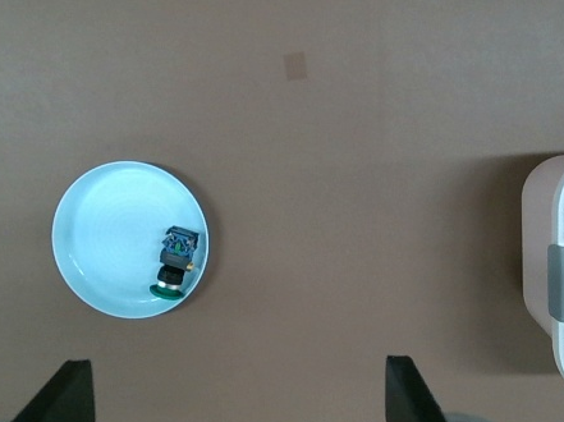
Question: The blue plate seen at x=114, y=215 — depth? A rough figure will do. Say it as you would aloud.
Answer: fifty-nine centimetres

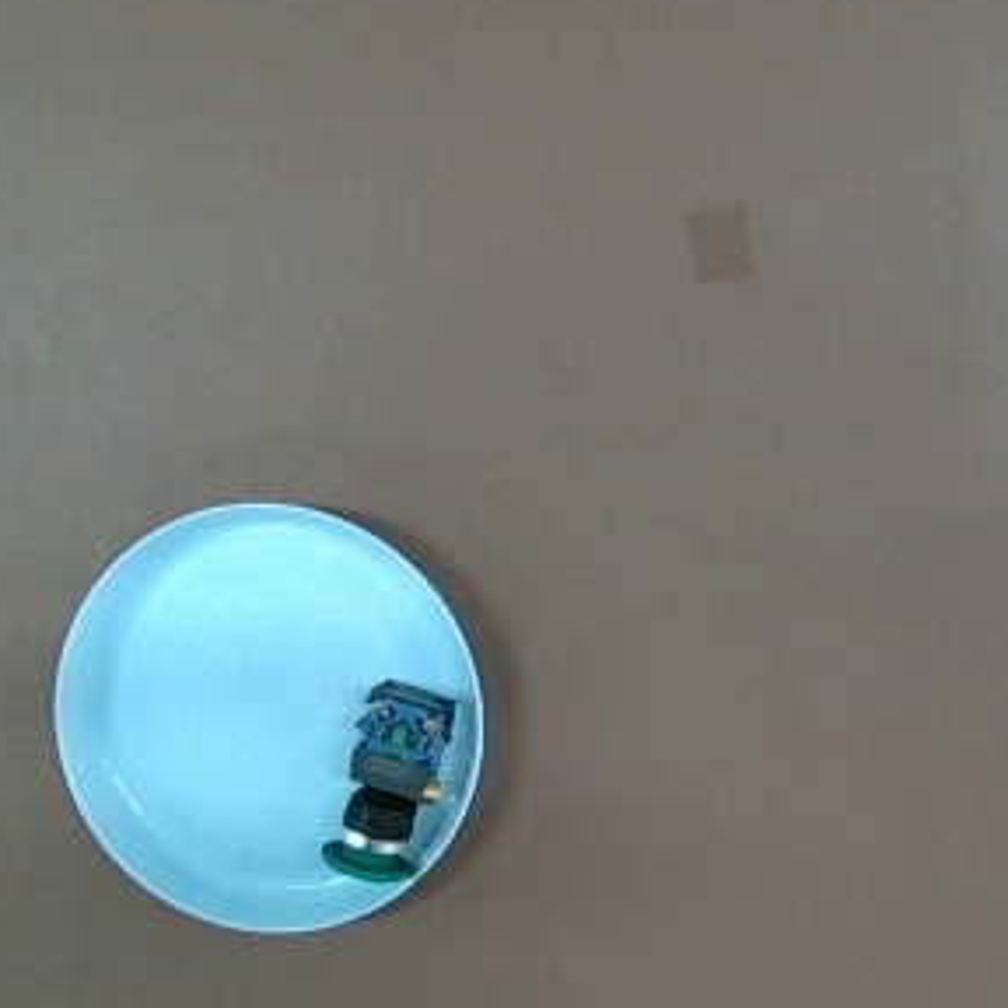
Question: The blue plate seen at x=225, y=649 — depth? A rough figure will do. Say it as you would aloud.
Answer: fifty-nine centimetres

